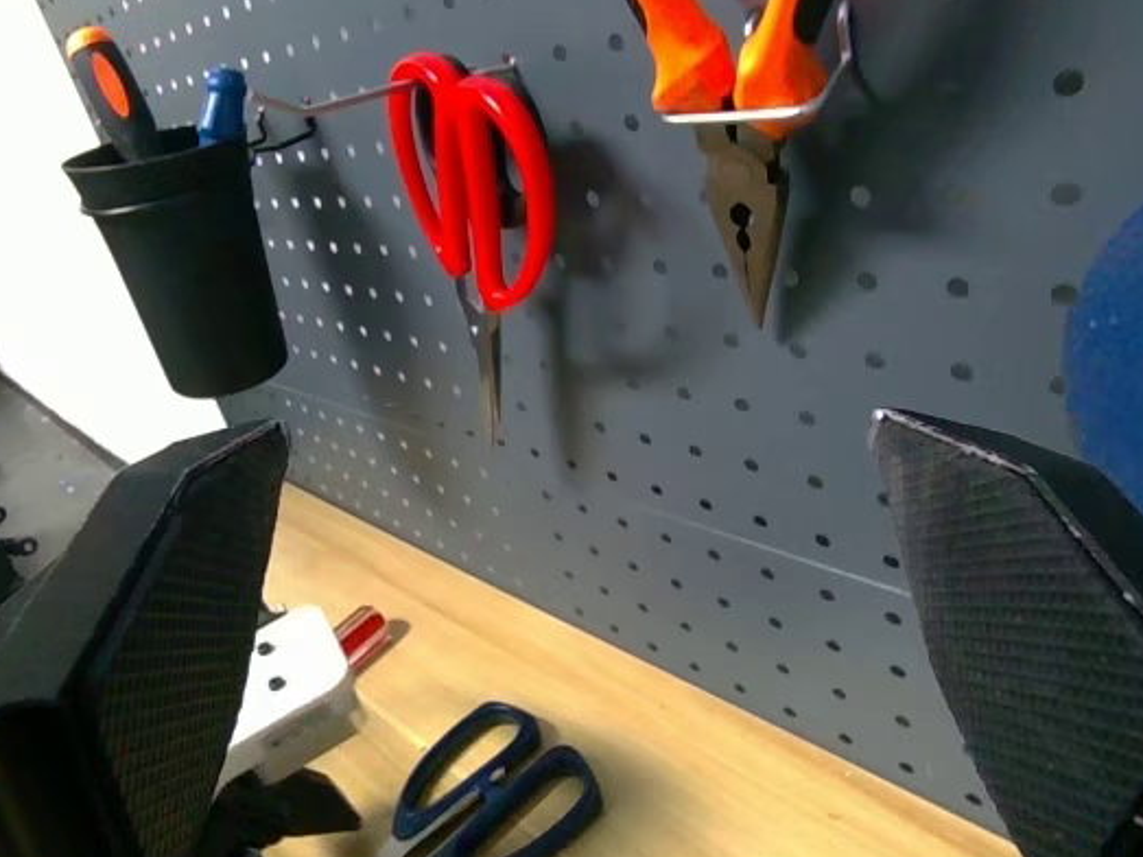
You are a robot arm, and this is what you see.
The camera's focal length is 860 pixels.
> Next: overall length of the small red-handled screwdriver near (103, 75). [cm]
5.9
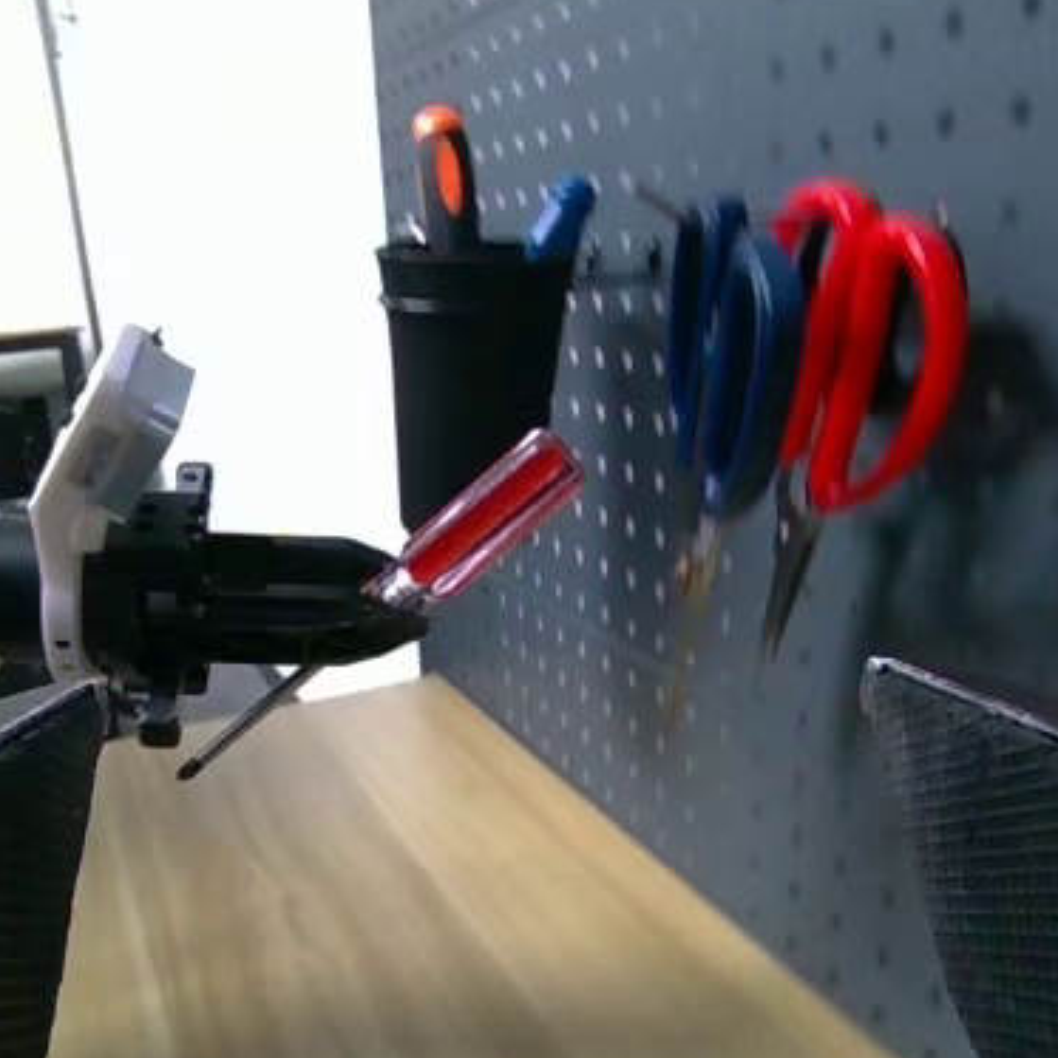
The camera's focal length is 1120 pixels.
> Next: overall length of the red handle near (909, 245). [cm]
7.2
